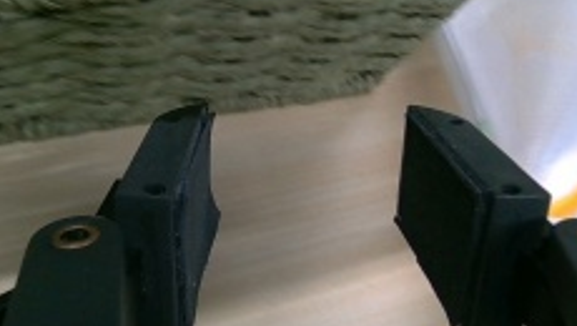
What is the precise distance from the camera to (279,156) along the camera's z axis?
165mm

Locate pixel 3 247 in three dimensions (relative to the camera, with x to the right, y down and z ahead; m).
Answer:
(-0.072, 0.021, 0.135)

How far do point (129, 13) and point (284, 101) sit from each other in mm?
71

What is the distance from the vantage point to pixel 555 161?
19.4 centimetres

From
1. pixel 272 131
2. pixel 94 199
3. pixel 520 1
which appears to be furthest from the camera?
pixel 520 1

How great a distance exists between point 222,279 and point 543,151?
0.122 m

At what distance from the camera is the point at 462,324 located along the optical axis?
88 mm

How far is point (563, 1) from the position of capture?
0.729 ft

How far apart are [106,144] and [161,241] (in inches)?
3.19

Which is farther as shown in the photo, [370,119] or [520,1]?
[520,1]

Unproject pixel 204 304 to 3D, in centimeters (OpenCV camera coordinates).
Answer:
(-2.2, 3.7, 14.4)

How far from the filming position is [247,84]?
0.499 feet

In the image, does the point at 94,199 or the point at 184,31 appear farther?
the point at 94,199

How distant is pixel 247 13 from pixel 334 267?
0.077m

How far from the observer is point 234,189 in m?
0.157

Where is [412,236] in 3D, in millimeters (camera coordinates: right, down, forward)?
(24, 14, 108)

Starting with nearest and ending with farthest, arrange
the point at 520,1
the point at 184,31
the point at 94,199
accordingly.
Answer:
the point at 184,31
the point at 94,199
the point at 520,1

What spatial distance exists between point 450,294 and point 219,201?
8.0 cm

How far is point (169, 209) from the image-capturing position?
0.253 feet

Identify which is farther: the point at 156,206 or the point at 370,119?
the point at 370,119

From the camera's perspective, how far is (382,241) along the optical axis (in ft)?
0.541

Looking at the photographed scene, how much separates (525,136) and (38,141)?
0.159 metres

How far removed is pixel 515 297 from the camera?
3.32 inches
